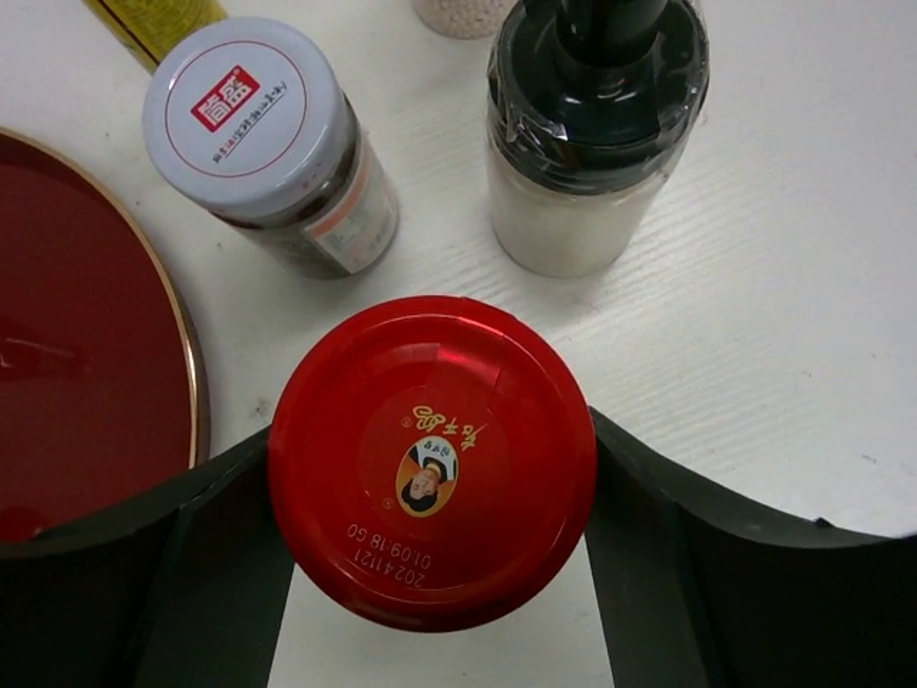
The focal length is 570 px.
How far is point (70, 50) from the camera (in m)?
0.286
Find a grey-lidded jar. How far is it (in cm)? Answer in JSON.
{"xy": [252, 129], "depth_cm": 16.7}
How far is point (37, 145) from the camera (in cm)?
24.9
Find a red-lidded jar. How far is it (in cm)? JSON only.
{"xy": [431, 466], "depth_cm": 10.8}
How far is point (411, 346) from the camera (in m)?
0.113
